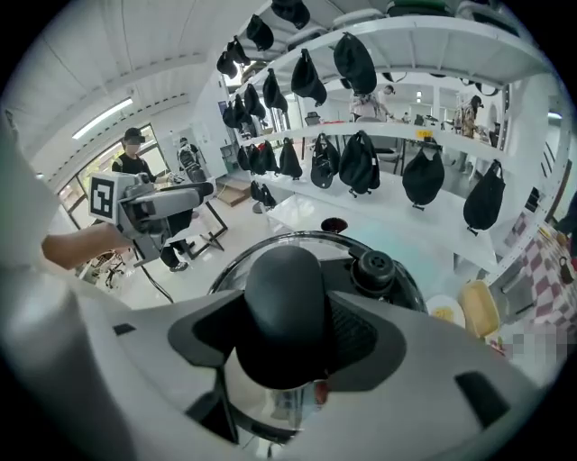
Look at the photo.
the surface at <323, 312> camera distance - 0.089 meters
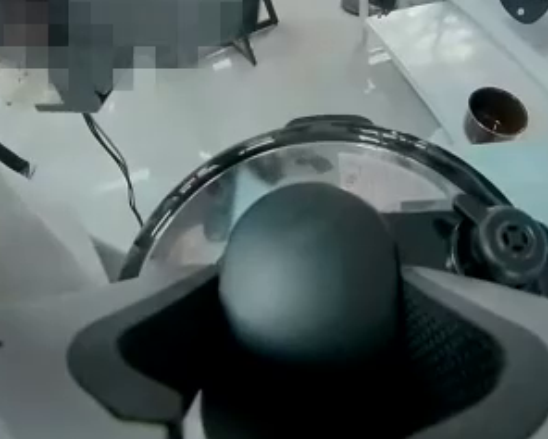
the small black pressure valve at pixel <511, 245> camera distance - 0.102 meters
